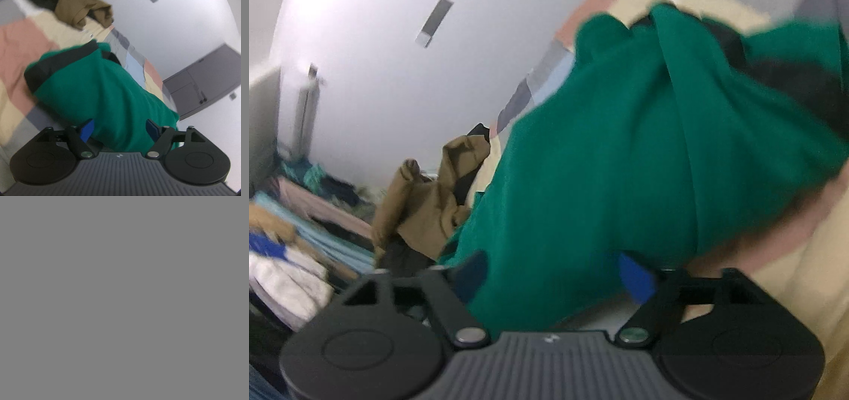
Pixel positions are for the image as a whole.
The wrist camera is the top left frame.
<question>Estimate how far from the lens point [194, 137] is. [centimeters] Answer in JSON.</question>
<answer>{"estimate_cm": 7.7}</answer>
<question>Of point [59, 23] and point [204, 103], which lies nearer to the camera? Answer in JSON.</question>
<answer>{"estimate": "point [59, 23]"}</answer>
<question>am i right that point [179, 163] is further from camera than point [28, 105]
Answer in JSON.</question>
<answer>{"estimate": false}</answer>
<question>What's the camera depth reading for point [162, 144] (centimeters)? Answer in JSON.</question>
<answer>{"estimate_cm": 7.2}</answer>
